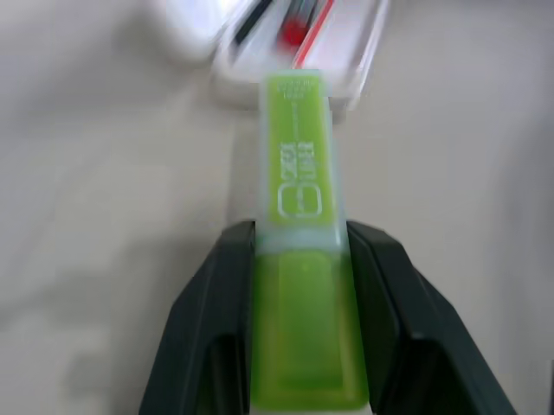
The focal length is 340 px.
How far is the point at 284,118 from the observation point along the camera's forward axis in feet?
0.372

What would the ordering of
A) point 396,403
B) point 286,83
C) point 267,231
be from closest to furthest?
point 396,403
point 267,231
point 286,83

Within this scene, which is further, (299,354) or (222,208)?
(222,208)

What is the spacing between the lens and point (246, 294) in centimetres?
6.8

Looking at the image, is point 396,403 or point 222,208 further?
point 222,208

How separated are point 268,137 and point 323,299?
5.5 cm

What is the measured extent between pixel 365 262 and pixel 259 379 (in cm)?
3.5

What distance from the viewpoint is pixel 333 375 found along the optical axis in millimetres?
71

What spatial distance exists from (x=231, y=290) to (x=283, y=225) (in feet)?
0.092

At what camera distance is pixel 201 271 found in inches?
2.91

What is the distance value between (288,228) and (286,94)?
5.5 cm

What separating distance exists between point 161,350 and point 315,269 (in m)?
0.039

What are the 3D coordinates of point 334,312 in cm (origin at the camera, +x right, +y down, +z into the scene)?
(1.3, 2.4, 7.8)

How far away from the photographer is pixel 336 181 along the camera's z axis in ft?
0.334

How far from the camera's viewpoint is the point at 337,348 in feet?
0.243

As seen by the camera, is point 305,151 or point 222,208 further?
point 222,208

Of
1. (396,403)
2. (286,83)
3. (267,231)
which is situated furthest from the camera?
(286,83)

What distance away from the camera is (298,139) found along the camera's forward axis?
0.354ft

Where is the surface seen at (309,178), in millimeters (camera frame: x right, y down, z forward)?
(10, -9, 99)

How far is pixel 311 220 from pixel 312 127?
0.116 feet

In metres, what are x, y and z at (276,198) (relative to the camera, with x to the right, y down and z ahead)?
(0.000, -0.003, 0.096)

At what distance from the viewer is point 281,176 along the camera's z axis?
0.328 feet

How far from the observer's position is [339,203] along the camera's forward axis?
97mm
